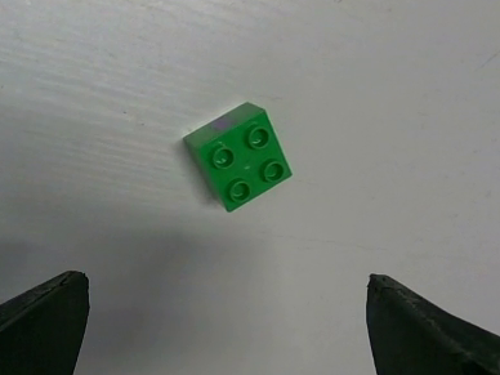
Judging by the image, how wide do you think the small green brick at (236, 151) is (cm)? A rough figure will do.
~3 cm
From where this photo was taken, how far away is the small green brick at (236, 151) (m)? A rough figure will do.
~0.20 m
